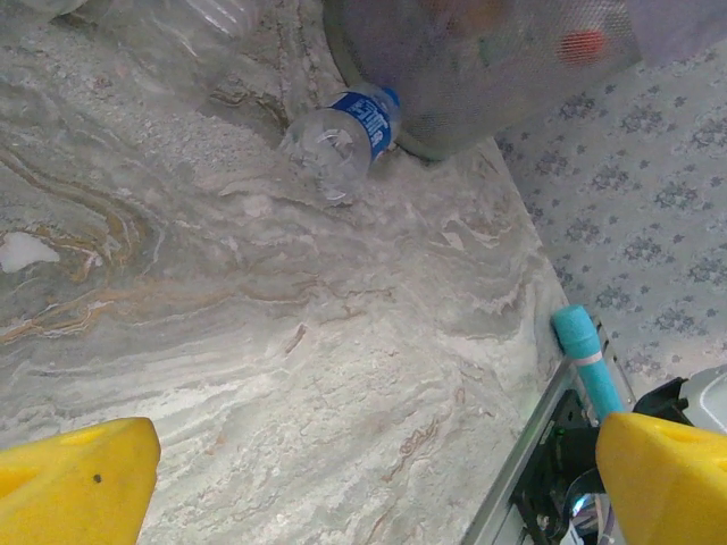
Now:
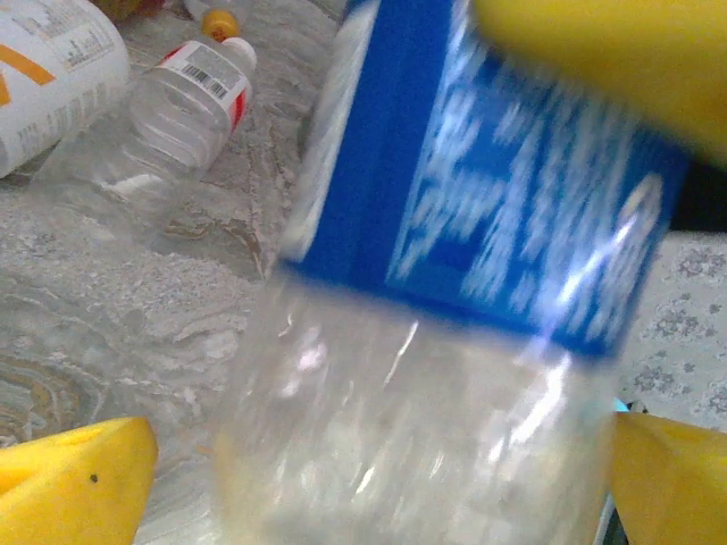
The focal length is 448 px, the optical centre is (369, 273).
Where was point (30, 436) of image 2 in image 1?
[109, 254]
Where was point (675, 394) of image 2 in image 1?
[628, 312]
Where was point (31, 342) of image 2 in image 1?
[101, 176]
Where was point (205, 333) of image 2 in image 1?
[243, 193]
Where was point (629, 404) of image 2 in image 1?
[591, 318]
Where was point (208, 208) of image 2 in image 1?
[243, 78]
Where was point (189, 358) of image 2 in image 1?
[231, 212]
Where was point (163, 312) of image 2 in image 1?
[208, 169]
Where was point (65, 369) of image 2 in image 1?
[131, 204]
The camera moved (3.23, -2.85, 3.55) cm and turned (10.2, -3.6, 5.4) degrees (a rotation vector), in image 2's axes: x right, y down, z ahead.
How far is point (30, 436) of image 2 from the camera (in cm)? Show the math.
Same point in image 1: (109, 254)
Lens distortion: small
With the camera's turn undone = (109, 254) rotated by (-10.2, 3.6, -5.4) degrees = (145, 356)
Shift in x = 145 − 30 = 115 px
Pixels from centre = 145 − 369 = -224 px
Depth = (focal length × move right − pixels from centre × move ahead) / shift = (448 × 3.23 − (-224) × 3.55) / 115 = (1447.04 − (-795.2)) / 115 = 2242.24 / 115 = 19.5 cm
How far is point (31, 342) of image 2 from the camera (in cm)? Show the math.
Same point in image 1: (101, 176)
Lens distortion: small
With the camera's turn undone = (101, 176) rotated by (-10.2, 3.6, -5.4) degrees = (138, 282)
Shift in x = 138 − 31 = 107 px
Pixels from centre = 138 − 369 = -231 px
Depth = (focal length × move right − pixels from centre × move ahead) / shift = (448 × 3.23 − (-231) × 3.55) / 107 = (1447.04 − (-820.05)) / 107 = 2267.09 / 107 = 21.2 cm
